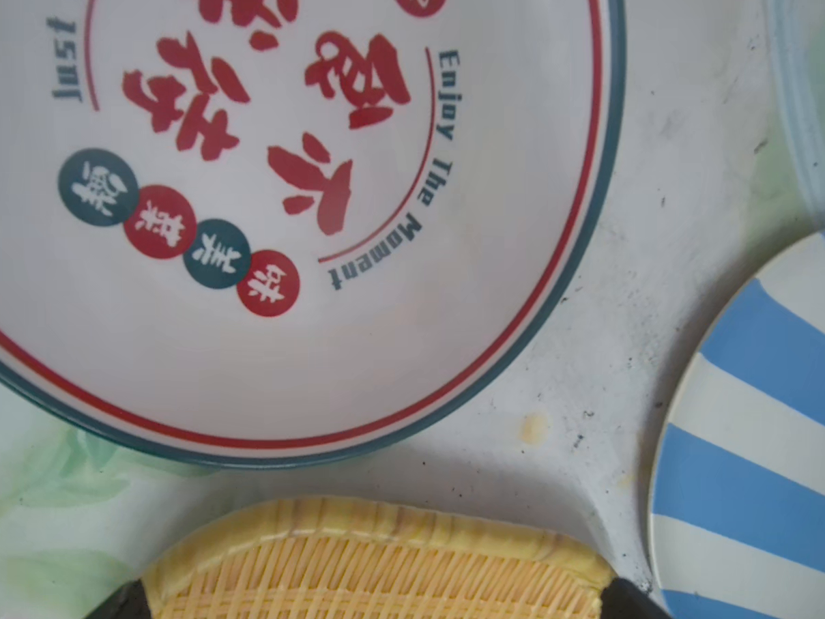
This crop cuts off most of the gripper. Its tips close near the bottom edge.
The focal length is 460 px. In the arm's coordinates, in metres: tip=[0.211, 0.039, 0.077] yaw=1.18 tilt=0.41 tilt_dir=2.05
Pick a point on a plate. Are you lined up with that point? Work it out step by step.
Plate: at (228, 188)
Where the gripper would land: (334, 508)
Offset right in the picture ≈ -0.026 m
Offset up in the picture ≈ 0.087 m
Picture right, in the arm's axes = (cos(yaw), sin(yaw)) = (cos(1.18), sin(1.18)) = (0.381, 0.925)
Picture up, in the arm's axes = (-sin(yaw), cos(yaw)) = (-0.925, 0.381)
Move = offset right * picture right + offset up * picture up = -0.026 * (0.381, 0.925) + 0.087 * (-0.925, 0.381) = (-0.090, 0.009) m
Goal = tip + move = (0.211, 0.039) + (-0.090, 0.009) = (0.121, 0.048) m
Distance to move = sqrt((-0.090)^2 + 0.009^2) = 0.090 m
Lined up (within 0.02 m)? 0.090 >= 0.02, so no
